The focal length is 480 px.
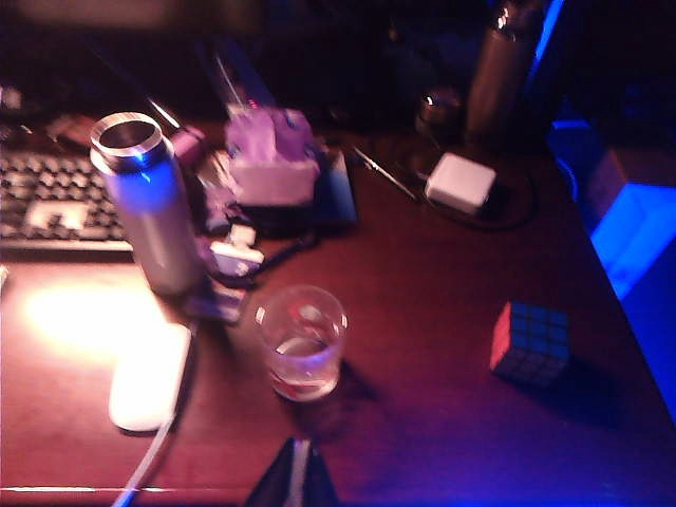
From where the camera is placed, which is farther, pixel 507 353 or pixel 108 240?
pixel 108 240

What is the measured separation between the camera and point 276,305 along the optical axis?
45.3 cm

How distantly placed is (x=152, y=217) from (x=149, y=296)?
0.427 feet

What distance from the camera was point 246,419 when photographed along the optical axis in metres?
0.462

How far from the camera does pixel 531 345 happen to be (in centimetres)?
46.5

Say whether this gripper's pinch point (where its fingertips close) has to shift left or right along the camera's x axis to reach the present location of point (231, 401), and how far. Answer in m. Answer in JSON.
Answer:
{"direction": "left", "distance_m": 0.104}

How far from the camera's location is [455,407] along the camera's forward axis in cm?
48.3

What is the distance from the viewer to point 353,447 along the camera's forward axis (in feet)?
1.481

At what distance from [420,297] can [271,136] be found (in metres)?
0.272

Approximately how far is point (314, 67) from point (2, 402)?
66.2 cm

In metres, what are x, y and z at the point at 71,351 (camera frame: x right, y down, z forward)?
(-0.285, 0.100, 0.499)

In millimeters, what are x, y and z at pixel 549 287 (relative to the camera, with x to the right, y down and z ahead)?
(249, 41, 590)

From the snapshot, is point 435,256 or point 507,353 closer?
point 507,353

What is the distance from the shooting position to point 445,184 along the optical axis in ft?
2.172

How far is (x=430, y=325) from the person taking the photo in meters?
0.544

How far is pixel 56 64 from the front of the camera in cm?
76.8

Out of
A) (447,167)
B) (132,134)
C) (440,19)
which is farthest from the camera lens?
(440,19)

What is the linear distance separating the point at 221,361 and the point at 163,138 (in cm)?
22.9

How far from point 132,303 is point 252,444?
0.217 meters

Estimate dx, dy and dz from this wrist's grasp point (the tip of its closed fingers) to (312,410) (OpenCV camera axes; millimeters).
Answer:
(-25, 115, 377)

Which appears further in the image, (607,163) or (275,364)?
(607,163)

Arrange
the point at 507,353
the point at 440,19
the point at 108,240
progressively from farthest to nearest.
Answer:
the point at 440,19 → the point at 108,240 → the point at 507,353

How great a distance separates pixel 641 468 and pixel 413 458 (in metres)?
0.216

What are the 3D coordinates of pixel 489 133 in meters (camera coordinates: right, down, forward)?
(0.218, -0.186, 0.736)

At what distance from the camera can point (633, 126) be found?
0.780 meters

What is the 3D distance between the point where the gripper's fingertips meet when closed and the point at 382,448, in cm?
38.8

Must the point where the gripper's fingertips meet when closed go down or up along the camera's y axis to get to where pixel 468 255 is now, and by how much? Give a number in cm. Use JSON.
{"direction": "up", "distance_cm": 3.7}
